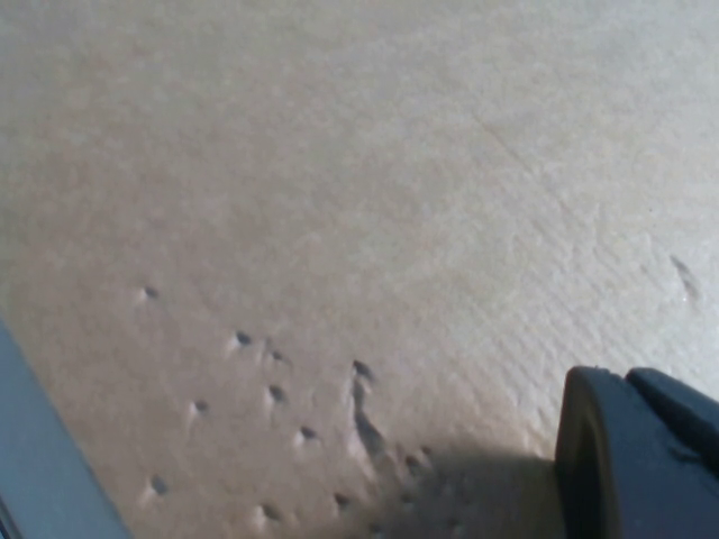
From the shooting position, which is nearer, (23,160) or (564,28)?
(23,160)

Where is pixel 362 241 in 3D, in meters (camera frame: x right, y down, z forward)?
(0.002, -0.007, 0.125)

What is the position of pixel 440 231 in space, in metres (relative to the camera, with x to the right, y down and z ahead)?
(0.017, -0.009, 0.134)

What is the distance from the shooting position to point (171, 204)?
0.379 feet

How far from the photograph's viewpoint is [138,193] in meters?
0.115

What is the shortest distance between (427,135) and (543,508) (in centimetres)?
8.0

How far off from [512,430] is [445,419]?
12 millimetres

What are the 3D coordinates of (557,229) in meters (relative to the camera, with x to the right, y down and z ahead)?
(0.044, -0.011, 0.147)

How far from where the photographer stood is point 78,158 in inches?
4.52

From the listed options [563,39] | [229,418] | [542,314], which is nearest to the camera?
[229,418]

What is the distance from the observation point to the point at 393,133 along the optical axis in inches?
5.72

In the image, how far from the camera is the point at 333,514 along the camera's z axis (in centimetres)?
9.6

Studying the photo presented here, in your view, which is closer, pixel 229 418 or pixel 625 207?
pixel 229 418

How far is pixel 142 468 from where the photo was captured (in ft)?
0.297

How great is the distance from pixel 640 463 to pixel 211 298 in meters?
0.065

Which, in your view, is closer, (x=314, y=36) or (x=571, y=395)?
(x=571, y=395)

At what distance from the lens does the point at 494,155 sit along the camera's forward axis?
6.03 inches

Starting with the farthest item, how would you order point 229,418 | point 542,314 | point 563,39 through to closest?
point 563,39, point 542,314, point 229,418

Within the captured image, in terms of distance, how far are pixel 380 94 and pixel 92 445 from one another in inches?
3.77

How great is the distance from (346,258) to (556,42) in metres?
0.108

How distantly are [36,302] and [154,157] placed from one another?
34mm

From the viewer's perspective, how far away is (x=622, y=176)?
0.544 ft

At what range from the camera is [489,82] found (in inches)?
6.61
